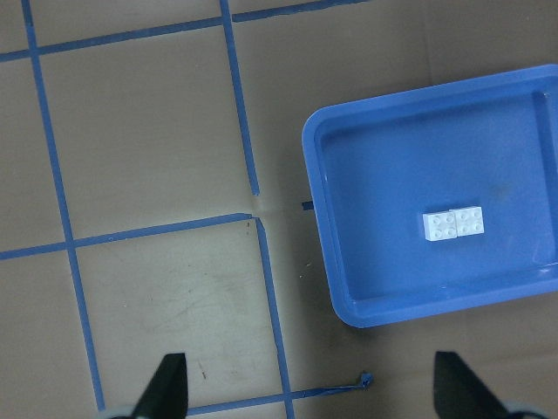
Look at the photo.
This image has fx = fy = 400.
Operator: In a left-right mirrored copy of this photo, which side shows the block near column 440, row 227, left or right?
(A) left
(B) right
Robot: A
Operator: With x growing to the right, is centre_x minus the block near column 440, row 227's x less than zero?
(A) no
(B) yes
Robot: B
